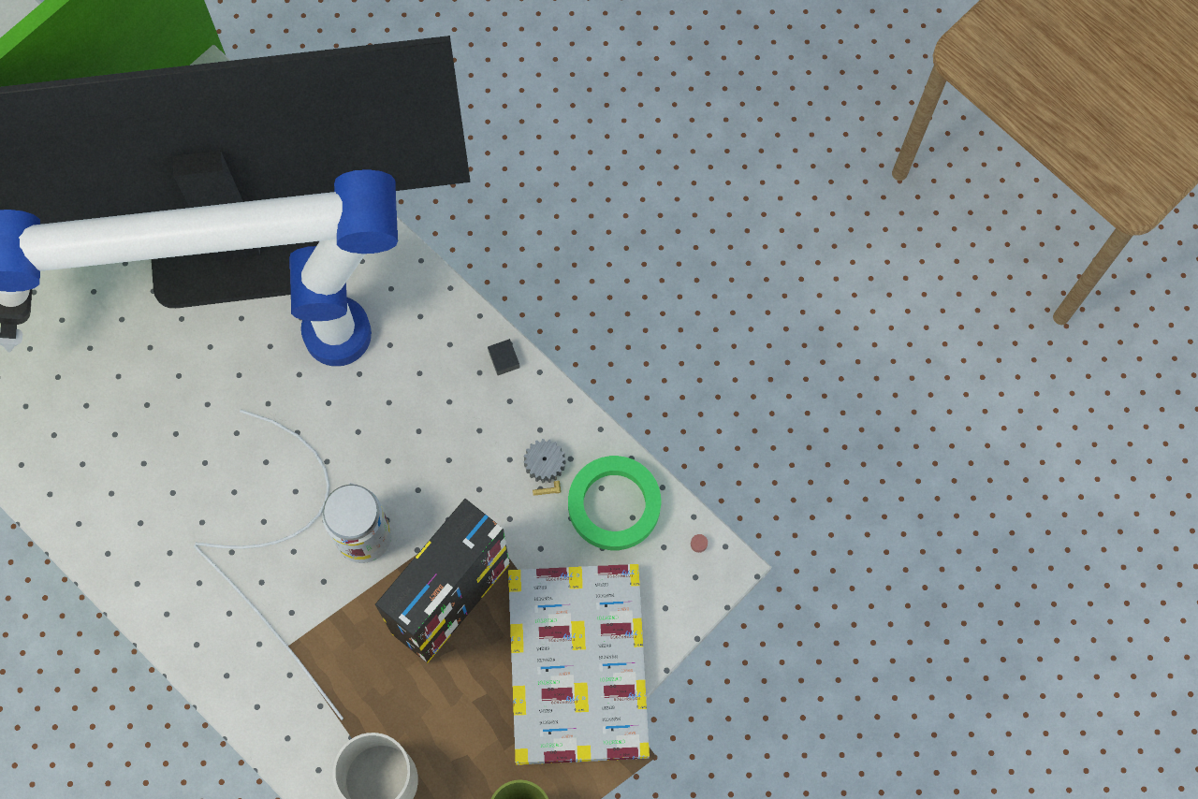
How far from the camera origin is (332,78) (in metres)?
2.045

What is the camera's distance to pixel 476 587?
2235mm

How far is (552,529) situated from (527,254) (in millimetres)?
1101

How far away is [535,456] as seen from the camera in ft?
7.696

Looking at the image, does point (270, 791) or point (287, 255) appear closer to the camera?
point (287, 255)

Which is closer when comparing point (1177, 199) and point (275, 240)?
point (275, 240)

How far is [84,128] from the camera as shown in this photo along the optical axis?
2082 millimetres

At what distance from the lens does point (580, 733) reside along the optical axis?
7.369 ft

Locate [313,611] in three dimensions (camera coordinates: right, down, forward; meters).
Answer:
(-0.344, 0.255, 2.311)

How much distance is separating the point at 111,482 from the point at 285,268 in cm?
34.2

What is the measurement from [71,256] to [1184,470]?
6.553ft

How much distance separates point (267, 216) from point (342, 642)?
22.11 inches

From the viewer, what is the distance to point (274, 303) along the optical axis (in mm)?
2421

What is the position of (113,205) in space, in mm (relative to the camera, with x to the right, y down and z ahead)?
(-578, -231, 2287)

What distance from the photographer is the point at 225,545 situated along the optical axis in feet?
7.634

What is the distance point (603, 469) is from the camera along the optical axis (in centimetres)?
233.9

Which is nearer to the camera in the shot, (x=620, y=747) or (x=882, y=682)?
(x=620, y=747)
